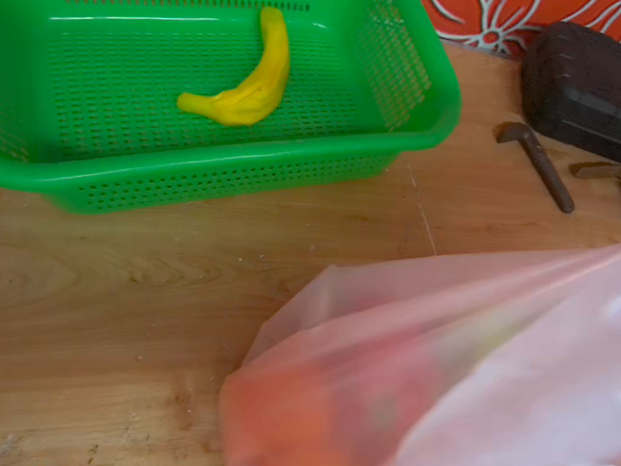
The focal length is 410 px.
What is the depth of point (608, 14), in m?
0.56
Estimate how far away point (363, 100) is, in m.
0.44
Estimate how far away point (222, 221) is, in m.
0.35
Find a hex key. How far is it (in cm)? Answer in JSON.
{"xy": [539, 164], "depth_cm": 49.3}
